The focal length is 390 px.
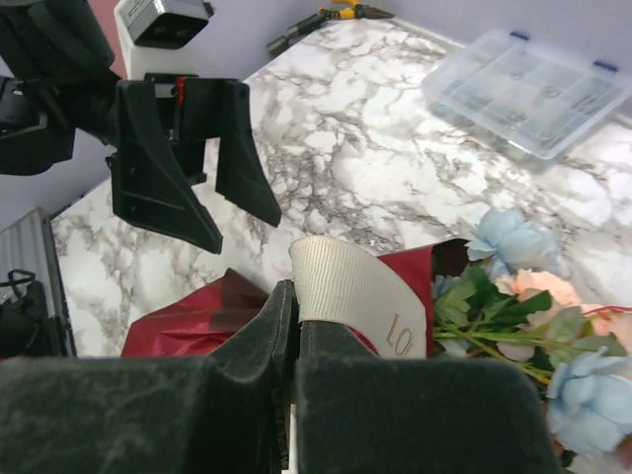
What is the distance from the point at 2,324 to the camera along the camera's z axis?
50.8cm

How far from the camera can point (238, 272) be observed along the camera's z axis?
1.659 feet

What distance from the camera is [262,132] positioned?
25.16 inches

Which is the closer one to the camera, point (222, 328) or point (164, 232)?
point (164, 232)

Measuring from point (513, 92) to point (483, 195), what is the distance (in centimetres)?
13.7

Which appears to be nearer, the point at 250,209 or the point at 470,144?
the point at 250,209

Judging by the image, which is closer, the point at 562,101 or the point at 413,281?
the point at 413,281

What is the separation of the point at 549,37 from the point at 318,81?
0.34 metres

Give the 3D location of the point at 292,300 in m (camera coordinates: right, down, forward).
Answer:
(-0.008, 0.018, 0.117)

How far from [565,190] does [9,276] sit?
813 millimetres

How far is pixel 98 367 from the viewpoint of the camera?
33 mm

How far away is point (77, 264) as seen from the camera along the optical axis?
619 millimetres

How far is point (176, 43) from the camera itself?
0.906 feet

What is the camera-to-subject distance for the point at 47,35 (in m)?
0.25

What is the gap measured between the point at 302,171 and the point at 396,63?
0.804ft

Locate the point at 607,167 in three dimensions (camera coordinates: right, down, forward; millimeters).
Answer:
(317, -80, 419)

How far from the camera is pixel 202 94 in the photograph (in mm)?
305
